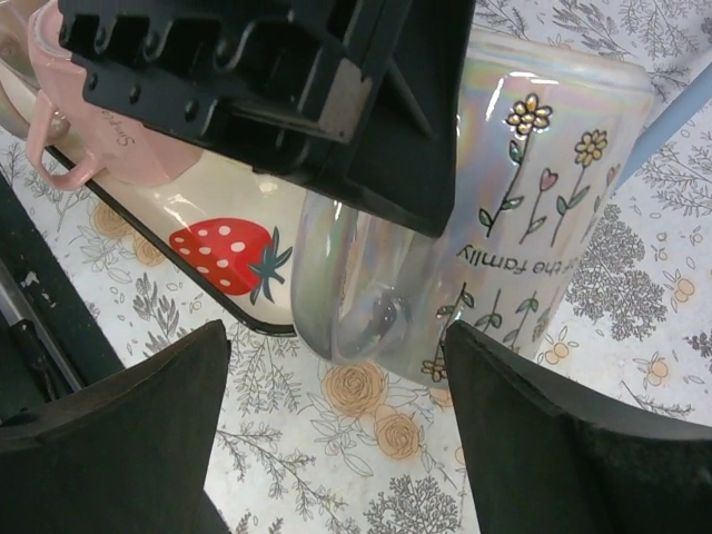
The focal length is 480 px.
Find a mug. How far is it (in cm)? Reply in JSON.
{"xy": [553, 102], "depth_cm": 13.0}
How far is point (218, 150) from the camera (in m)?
0.080
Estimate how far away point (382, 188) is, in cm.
10.8
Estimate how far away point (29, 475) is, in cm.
5.4
